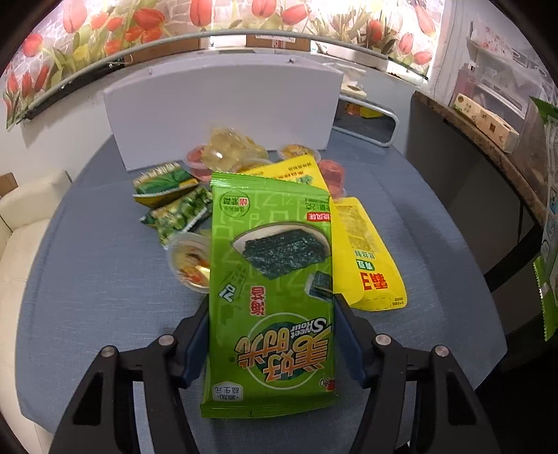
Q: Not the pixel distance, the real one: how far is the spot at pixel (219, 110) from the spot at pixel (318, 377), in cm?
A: 26.1 centimetres
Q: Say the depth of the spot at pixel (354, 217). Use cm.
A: 19.8 centimetres
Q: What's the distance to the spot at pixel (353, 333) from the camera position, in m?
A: 0.082 metres
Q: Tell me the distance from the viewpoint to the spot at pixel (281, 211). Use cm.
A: 11.6 centimetres
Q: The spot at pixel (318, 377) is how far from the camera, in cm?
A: 9.5 centimetres
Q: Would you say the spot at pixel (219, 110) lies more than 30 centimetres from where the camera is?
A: No
